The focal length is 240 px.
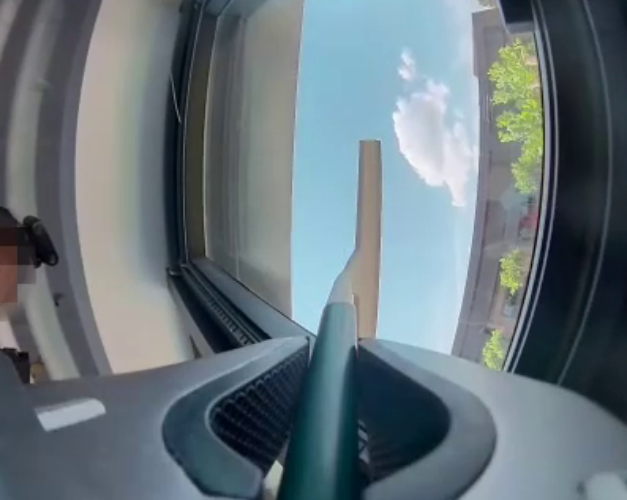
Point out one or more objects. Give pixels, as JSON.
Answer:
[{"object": "dark green handle", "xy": [315, 451]}, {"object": "blade", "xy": [370, 231]}]

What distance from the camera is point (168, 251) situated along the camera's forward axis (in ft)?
2.282

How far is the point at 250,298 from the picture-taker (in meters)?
0.470

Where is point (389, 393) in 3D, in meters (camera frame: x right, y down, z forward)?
(0.026, 0.051, 0.076)

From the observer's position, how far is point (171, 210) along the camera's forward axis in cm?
59.8

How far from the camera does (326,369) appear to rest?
9.7 cm

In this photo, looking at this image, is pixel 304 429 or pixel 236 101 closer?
pixel 304 429

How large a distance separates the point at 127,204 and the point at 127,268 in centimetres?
18.8

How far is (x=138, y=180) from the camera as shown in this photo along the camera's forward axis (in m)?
0.595

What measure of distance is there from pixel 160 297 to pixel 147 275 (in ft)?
0.271

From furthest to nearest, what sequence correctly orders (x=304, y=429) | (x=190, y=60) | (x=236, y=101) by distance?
(x=236, y=101) → (x=190, y=60) → (x=304, y=429)

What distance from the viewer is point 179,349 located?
0.772 metres

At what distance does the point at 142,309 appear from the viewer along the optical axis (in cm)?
67.4

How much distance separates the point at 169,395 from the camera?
0.052 meters

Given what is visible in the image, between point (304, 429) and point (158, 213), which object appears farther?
point (158, 213)

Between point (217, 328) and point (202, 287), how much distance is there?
142 mm

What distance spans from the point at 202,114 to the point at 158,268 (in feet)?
1.565

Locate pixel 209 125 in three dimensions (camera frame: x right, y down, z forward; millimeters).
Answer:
(-307, -352, 616)
